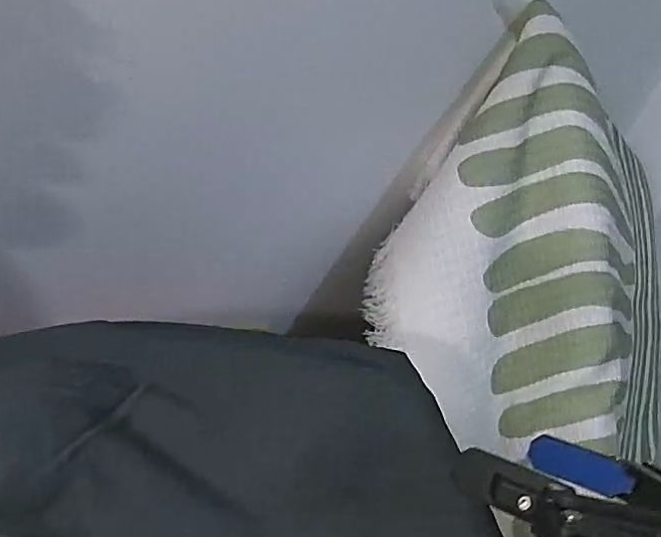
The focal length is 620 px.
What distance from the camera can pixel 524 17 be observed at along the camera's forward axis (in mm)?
530

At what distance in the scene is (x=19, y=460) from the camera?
0.640 ft

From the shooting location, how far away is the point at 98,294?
15.66 inches

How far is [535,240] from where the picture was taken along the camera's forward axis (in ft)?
1.69

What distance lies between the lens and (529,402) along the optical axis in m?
0.51

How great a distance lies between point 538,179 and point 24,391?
1.457 ft

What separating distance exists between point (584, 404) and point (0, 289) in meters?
0.45

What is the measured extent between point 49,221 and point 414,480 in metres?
0.24

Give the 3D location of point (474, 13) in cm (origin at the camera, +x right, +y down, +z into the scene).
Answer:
(13.3, -21.9, 48.9)

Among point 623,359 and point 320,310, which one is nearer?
point 623,359

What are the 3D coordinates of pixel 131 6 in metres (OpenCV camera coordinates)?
(-0.091, -0.140, 0.289)

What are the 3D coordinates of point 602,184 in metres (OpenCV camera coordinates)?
(0.247, -0.086, 0.519)

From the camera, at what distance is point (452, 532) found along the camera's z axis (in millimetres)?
260

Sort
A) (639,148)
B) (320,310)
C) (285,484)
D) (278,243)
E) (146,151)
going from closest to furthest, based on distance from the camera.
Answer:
1. (285,484)
2. (146,151)
3. (278,243)
4. (320,310)
5. (639,148)

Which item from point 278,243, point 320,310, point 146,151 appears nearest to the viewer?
point 146,151

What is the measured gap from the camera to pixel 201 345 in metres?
0.30

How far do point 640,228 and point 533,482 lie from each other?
0.70 metres

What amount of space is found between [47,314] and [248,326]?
0.693 feet

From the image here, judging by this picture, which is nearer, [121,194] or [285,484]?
[285,484]

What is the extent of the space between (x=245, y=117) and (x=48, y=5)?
0.519 ft

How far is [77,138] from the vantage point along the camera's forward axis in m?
0.31

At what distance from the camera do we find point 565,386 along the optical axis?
0.49m

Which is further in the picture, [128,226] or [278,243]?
[278,243]
